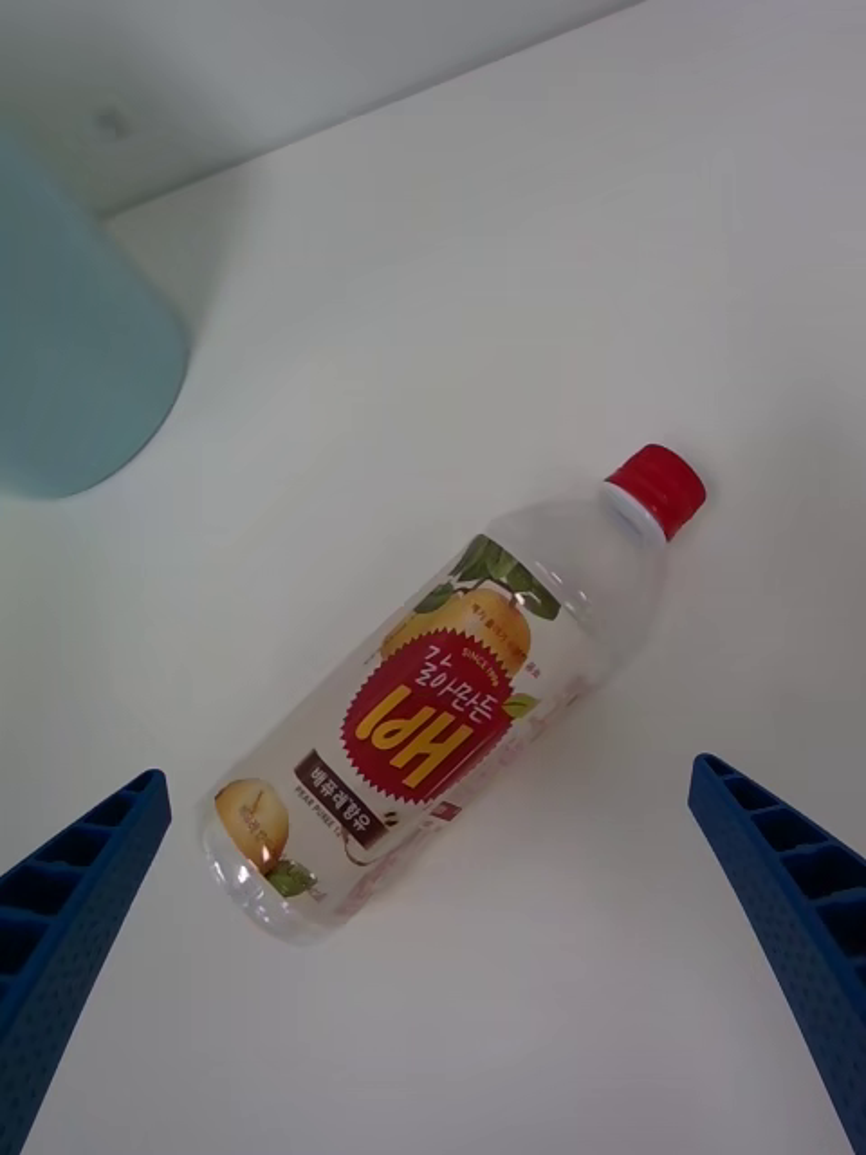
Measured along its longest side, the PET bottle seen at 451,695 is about 0.207 m.
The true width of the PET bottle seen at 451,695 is 0.064 m.
